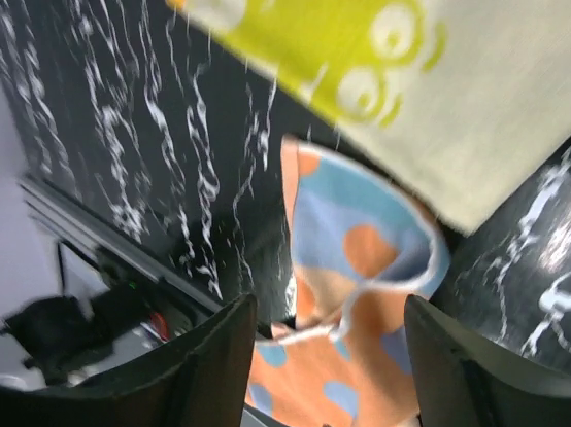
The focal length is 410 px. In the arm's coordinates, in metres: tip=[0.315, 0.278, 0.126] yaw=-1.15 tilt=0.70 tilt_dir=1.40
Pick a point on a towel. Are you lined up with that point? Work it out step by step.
Towel: pixel (331, 376)
Spot straight below the gripper: (439, 211)
Error right in the picture ≈ -0.068 m
Error up in the picture ≈ -0.155 m
Picture right, in the arm's axes = (cos(yaw), sin(yaw)) = (cos(-1.15), sin(-1.15)) = (0.408, -0.913)
Picture up, in the arm's axes = (-sin(yaw), cos(yaw)) = (0.913, 0.408)
Move = error right · picture right + error up · picture up = -0.068 · (0.408, -0.913) + (-0.155) · (0.913, 0.408) = (-0.169, -0.001) m
Goal = tip + move = (0.315, 0.278) + (-0.169, -0.001) = (0.146, 0.277) m
Length of the move = √((-0.169)² + (-0.001)²) = 0.169 m
Lined up (within 0.02 m)? 0.169 ≥ 0.02, so no
